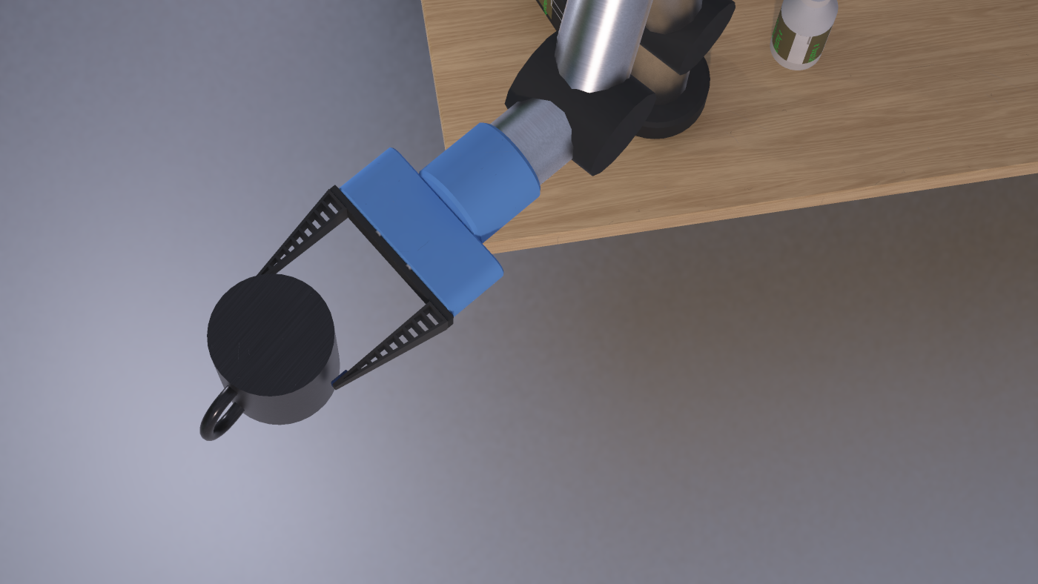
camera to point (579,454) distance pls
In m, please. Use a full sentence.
The z-distance from the camera to point (579,454) is 2.47 m.
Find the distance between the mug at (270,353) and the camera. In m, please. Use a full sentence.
From the viewpoint of this photo, the mug at (270,353) is 1.35 m away.
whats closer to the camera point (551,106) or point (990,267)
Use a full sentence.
Of point (990,267) and point (551,106), the one nearer the lens is point (551,106).
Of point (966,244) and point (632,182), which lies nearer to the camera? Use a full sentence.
Between point (966,244) and point (632,182), the one that comes first in depth is point (632,182).
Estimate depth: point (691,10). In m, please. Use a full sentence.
The camera is separated from point (691,10) by 1.62 m.
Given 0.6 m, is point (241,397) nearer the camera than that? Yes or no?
no
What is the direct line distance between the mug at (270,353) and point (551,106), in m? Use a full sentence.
As the crow flies, the mug at (270,353) to point (551,106) is 0.28 m.
